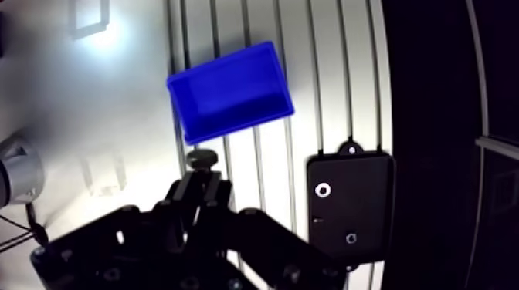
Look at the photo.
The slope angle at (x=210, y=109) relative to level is 1 degree.
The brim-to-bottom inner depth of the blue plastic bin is 2.6 inches.
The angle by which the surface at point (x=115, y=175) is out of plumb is 90 degrees.
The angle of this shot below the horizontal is 80 degrees.
